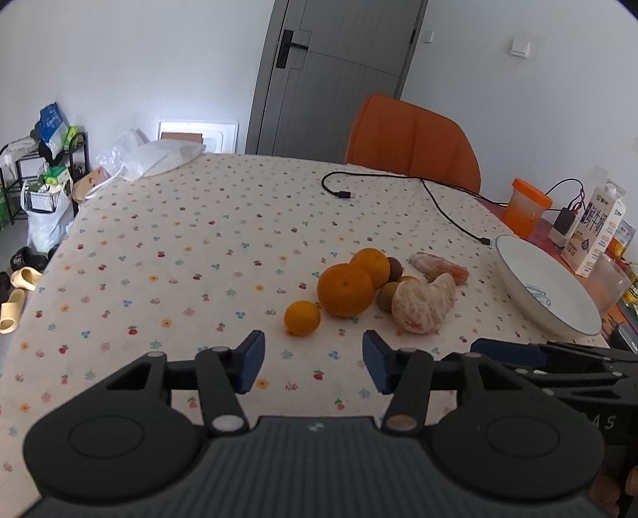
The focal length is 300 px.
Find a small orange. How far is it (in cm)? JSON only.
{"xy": [302, 318], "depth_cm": 20.2}
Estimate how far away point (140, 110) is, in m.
1.283
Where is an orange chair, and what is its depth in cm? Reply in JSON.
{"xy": [413, 140], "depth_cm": 80.4}
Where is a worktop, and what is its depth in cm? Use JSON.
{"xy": [160, 247], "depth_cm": 24.8}
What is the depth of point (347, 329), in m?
0.225
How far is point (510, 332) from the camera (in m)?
0.263
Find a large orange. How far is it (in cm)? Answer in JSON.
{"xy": [345, 290], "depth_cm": 21.6}
